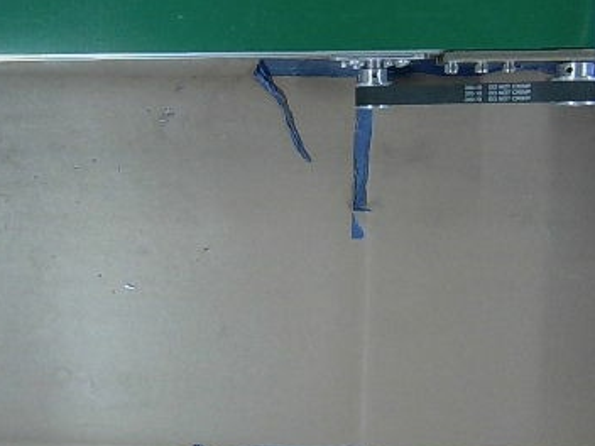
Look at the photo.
From the look of it, the surface at (137, 75) is 468mm from the camera.
The estimated depth of the surface at (484, 44) from the camera is 392mm.
From the look of it, the surface at (536, 326) is 483mm from the camera.
The distance between the lens and the surface at (294, 61) is 464mm.
From the lens, the surface at (435, 387) is about 488mm away.
Looking through the camera, the surface at (237, 110) is about 469mm away.
